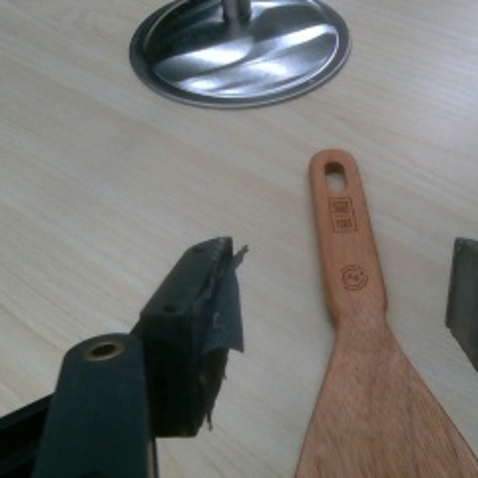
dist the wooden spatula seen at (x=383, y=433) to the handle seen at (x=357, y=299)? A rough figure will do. Roughly 5 cm in a straight line.
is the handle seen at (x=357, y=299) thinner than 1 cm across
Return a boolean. false
